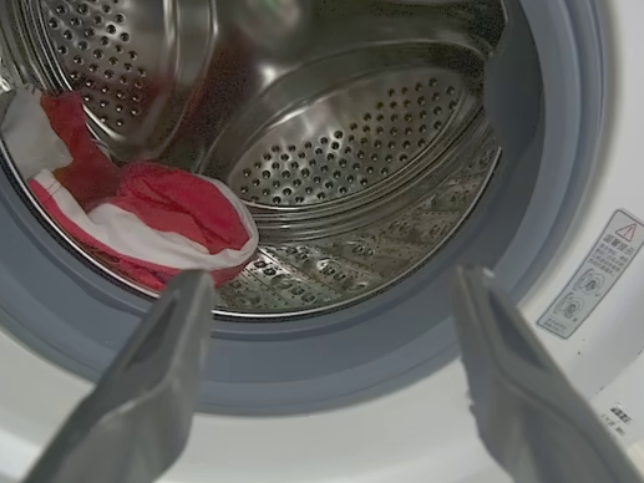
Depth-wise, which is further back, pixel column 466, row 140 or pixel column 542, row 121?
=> pixel column 466, row 140
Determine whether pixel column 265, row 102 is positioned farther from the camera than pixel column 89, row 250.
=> yes
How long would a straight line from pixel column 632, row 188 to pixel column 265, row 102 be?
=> 17.3 in
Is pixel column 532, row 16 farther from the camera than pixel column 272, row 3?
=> no
